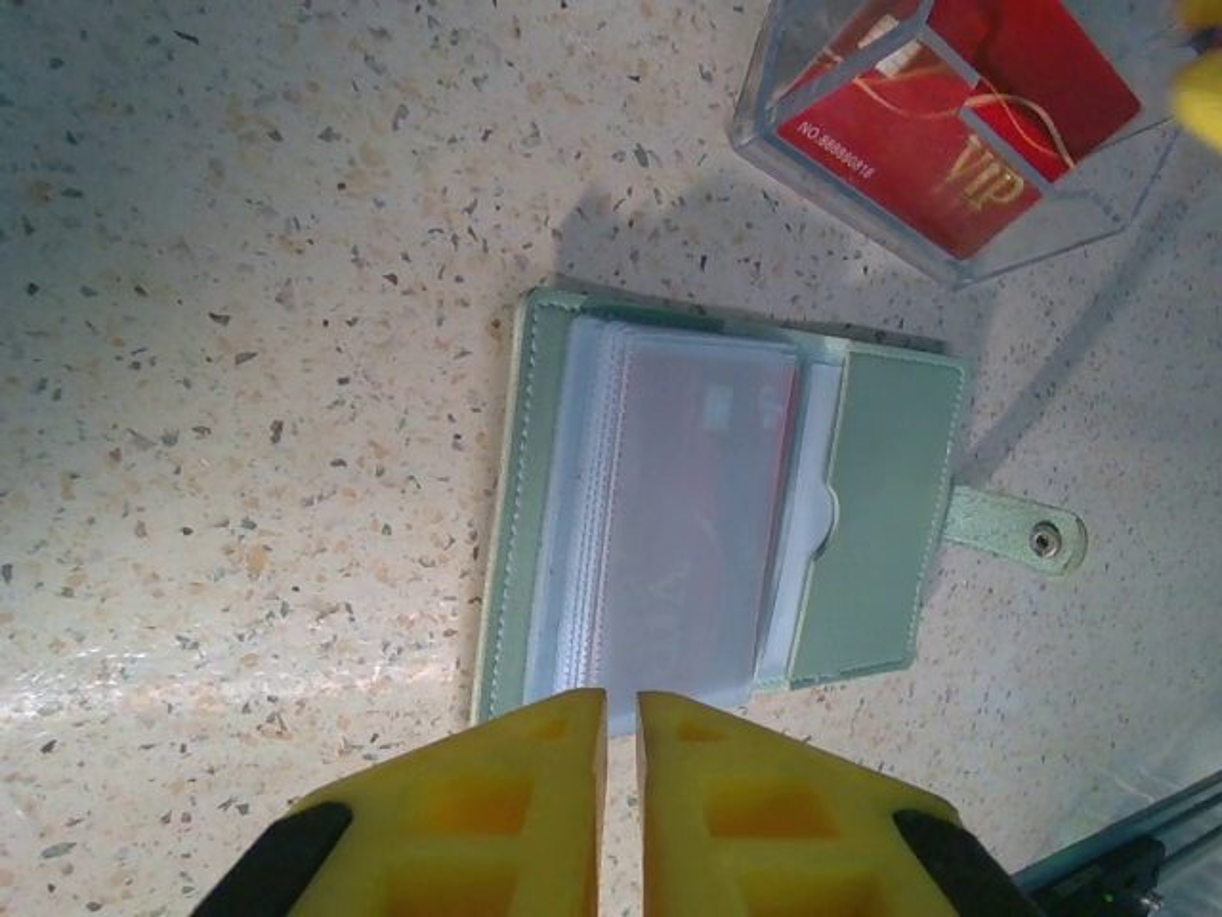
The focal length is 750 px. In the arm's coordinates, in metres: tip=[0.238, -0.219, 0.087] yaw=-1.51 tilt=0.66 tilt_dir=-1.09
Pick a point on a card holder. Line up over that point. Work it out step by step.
Card holder: at (875, 516)
Where the gripper would land: (411, 556)
Gap right in the picture ≈ 0.139 m
Gap up in the picture ≈ -0.013 m (measured in the arm's xy plane; from this camera angle, the point appears above the landing spot)
Picture right, in the arm's axes = (cos(yaw), sin(yaw)) = (cos(-1.51), sin(-1.51)) = (0.061, -0.998)
Picture up, in the arm's axes = (-sin(yaw), cos(yaw)) = (0.998, 0.061)
Move = gap right × picture right + gap up × picture up = 0.139 × (0.061, -0.998) + (-0.013) × (0.998, 0.061) = (-0.004, -0.140) m
Target = tip + move = (0.238, -0.219) + (-0.004, -0.140) = (0.234, -0.359) m
Distance to move = √((-0.004)² + (-0.140)²) = 0.140 m
Lined up before moving (within 0.02 m)? 0.140 ≥ 0.02, so no
